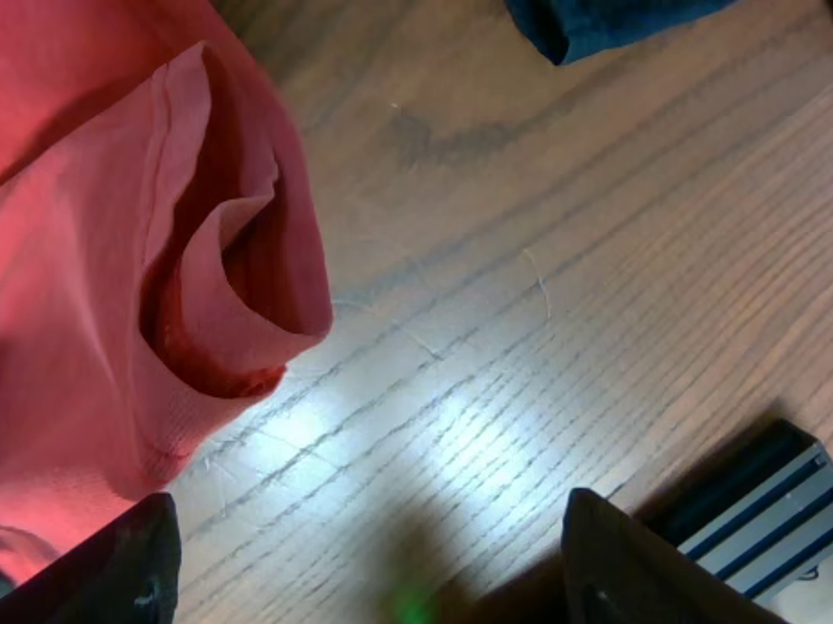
Robot, is the shirt @ [236, 254] under 6 centimetres from your finger tips? Reply YES or NO.
NO
